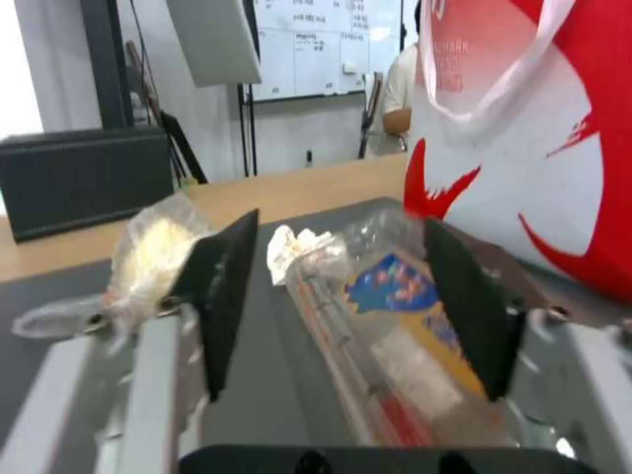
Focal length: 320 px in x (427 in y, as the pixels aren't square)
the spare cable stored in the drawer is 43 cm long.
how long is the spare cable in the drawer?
the spare cable is 43 cm long.
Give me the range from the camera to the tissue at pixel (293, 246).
about 31.6 centimetres
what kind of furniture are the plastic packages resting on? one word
table
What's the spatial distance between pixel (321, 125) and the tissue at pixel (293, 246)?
about 284.8 centimetres
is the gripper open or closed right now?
open
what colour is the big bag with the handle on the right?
red and white
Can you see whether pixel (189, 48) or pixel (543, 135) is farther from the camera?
pixel (189, 48)
